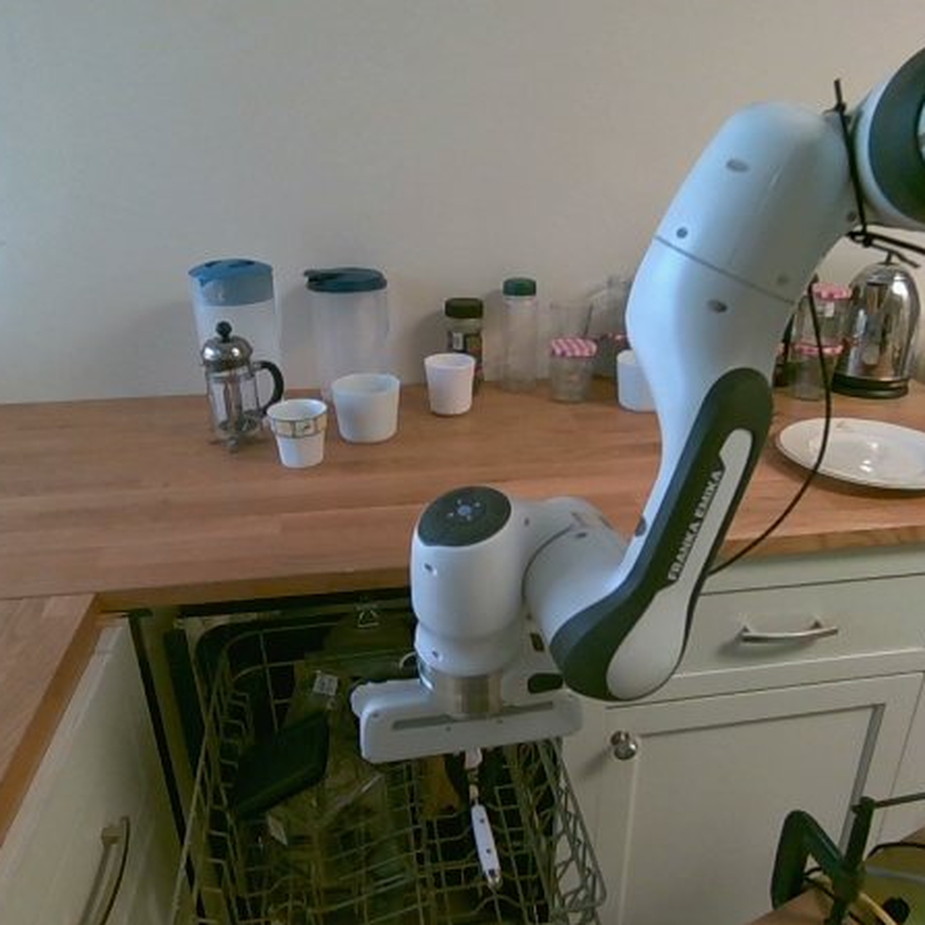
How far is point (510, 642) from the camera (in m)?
0.66
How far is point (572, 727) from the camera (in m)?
0.74
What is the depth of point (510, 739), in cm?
73.9
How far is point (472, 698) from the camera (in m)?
0.67
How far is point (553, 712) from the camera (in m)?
0.73
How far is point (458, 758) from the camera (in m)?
0.75
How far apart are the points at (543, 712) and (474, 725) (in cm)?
6.1
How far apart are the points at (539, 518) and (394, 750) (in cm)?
25.5
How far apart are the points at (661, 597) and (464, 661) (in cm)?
16.8
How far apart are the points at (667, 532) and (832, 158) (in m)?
0.25
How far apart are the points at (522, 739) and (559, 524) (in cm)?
22.1
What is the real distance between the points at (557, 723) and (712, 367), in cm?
35.9
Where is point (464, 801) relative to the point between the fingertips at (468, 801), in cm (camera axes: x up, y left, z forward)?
0.7, 0.4, -1.9
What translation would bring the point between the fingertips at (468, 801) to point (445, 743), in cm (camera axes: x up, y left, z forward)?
8.2, 2.0, -7.8
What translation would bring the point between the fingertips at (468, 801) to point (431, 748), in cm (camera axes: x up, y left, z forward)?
7.8, 3.3, -7.8
